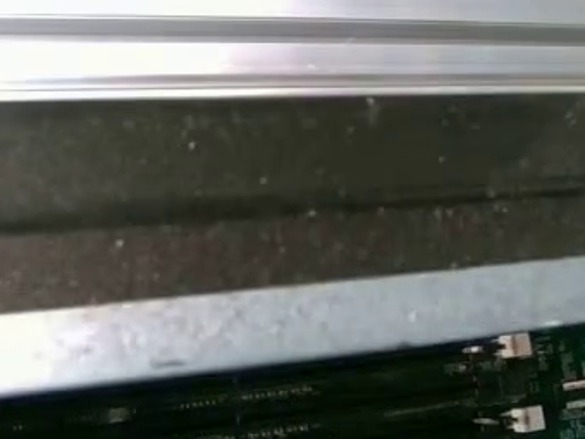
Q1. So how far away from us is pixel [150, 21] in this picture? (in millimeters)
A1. About 228 mm

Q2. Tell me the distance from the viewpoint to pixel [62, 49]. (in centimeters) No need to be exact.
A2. About 22 cm

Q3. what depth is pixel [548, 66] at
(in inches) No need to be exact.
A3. About 10 in

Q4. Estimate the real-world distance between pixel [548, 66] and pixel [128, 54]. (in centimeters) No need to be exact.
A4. About 16 cm

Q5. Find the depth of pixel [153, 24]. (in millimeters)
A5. About 228 mm

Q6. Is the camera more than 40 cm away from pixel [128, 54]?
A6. No

